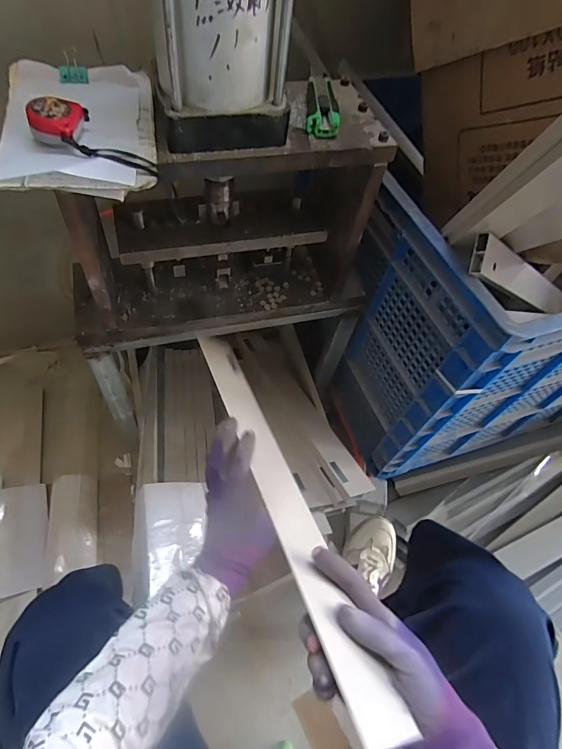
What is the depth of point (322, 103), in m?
0.525
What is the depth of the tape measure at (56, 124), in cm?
43.3
